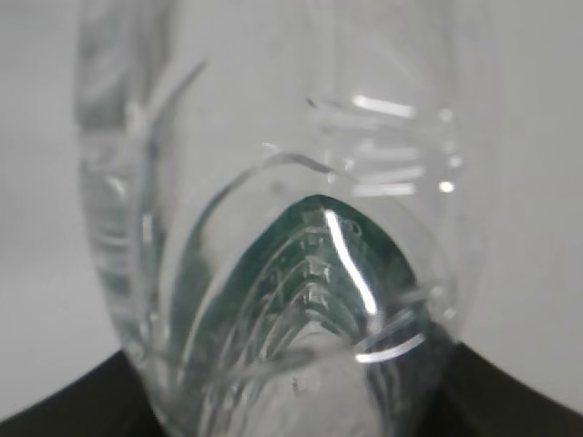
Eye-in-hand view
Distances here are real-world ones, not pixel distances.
distance the spot at pixel (46,216) to the spot at pixel (49,269)	33 mm.
est. distance the spot at pixel (5,363) to the spot at pixel (22,196)	95 mm.
the spot at pixel (22,196) depth from viewpoint	229 mm.
depth of the spot at pixel (5,363)	246 mm.
